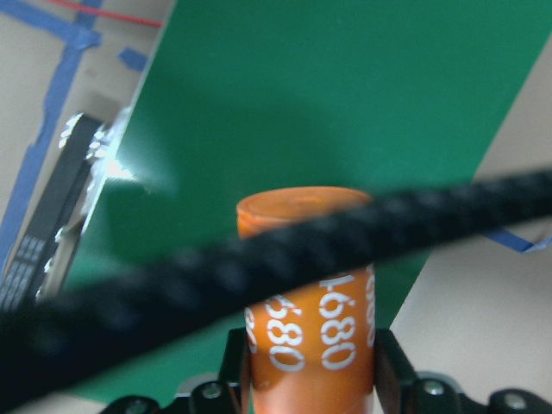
Q: how much distance between gripper fingers and the orange cylinder
A: Around 1.6 in, I'd say.
